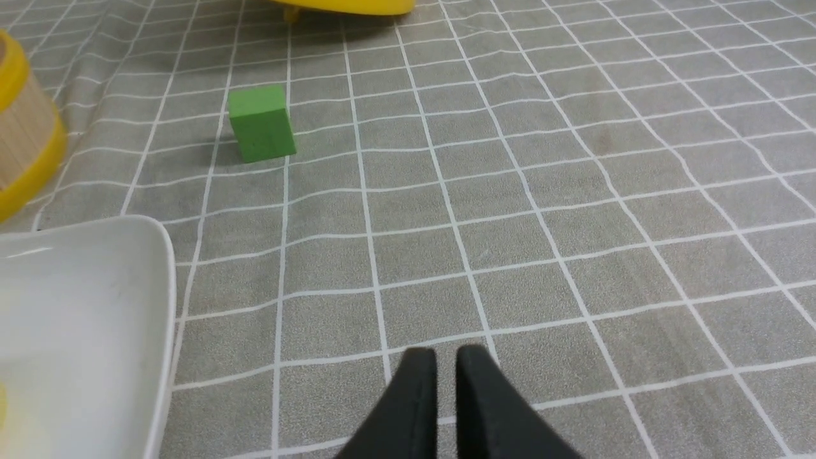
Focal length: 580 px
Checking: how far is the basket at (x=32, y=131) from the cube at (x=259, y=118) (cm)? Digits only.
14.9
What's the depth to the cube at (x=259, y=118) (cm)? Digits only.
37.1
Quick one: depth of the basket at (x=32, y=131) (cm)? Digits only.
37.8
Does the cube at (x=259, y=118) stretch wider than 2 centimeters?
yes
